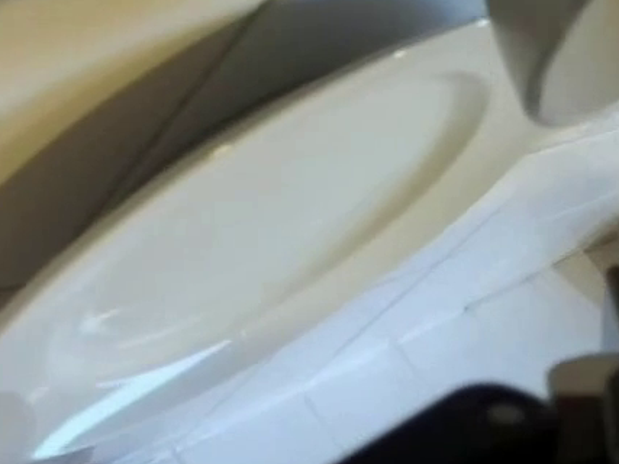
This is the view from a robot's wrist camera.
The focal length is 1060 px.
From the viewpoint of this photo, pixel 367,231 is 384 mm away.
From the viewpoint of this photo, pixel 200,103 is 251 mm away.
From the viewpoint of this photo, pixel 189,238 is 299 mm away.
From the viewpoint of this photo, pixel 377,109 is 293 mm away.
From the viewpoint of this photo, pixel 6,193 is 236 mm away.
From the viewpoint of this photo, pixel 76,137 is 232 mm away.
